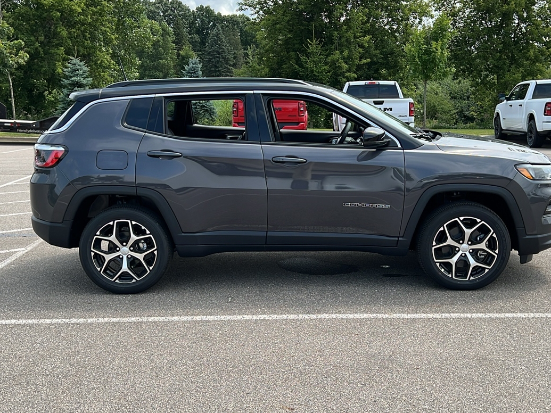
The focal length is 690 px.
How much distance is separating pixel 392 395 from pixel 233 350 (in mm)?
1150

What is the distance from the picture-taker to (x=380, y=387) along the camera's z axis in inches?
150

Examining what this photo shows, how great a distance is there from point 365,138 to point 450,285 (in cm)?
139

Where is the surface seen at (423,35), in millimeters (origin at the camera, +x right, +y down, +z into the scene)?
(6960, -8049, 31971)

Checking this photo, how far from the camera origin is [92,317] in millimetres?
5126

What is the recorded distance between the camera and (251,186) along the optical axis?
5.52 meters

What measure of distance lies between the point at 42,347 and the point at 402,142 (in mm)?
3076

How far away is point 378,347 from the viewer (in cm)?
439

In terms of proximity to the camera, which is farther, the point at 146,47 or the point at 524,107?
the point at 146,47

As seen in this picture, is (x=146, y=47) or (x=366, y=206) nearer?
(x=366, y=206)

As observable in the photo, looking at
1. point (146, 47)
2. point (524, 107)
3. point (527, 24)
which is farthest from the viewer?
point (146, 47)

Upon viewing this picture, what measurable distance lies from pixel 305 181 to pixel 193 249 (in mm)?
1081

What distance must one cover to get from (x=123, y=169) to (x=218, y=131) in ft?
3.92

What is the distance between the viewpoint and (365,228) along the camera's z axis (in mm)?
5540

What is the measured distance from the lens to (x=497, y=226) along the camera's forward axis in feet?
17.9

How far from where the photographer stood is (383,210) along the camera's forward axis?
18.0ft

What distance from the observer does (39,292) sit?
5795 millimetres

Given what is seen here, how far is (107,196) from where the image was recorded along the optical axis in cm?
594

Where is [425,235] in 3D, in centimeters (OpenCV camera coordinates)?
(121, 23, 552)

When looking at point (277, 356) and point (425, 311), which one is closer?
point (277, 356)

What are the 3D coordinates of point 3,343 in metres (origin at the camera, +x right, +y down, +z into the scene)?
(-1.79, 0.90, 4.62)

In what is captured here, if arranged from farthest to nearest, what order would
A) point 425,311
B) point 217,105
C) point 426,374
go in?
point 217,105
point 425,311
point 426,374

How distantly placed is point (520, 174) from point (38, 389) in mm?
3865
